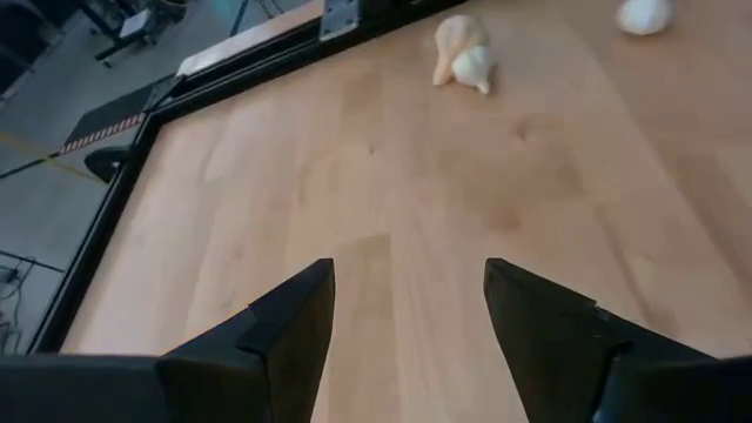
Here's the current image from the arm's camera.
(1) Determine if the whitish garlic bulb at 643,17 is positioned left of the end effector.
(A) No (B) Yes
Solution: (A) No
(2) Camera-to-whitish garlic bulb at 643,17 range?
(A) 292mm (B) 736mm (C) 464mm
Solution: (A) 292mm
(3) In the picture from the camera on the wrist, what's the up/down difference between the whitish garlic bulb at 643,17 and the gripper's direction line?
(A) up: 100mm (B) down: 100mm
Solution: (A) up: 100mm
